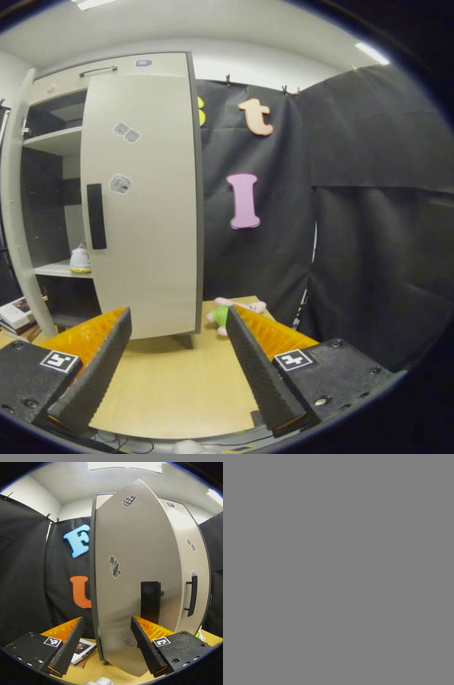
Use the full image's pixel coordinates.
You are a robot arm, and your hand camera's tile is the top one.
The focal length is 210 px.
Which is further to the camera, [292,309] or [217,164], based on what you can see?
[292,309]

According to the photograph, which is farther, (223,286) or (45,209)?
(223,286)

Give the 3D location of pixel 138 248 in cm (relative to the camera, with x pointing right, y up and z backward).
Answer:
(-18.8, -5.4, -40.2)

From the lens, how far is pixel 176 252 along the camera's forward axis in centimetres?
44.2

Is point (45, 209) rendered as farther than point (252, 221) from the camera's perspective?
No

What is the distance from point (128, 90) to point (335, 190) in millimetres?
1025

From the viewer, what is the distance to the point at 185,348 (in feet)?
1.77

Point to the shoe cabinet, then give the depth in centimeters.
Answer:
[141,208], 39.1 centimeters

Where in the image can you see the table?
(172, 390)

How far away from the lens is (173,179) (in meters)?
0.41

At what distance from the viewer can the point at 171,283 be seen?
0.45m

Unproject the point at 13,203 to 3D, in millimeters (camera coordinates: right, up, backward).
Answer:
(-529, 77, -288)

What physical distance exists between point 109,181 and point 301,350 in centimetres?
42.9

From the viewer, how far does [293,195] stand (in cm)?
107.9

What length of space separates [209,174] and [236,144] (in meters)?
0.24

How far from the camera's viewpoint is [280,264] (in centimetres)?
113.6

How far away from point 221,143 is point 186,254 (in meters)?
0.75

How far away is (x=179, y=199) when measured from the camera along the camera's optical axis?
42.5 cm

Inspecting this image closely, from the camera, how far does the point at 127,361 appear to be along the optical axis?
1.399 feet
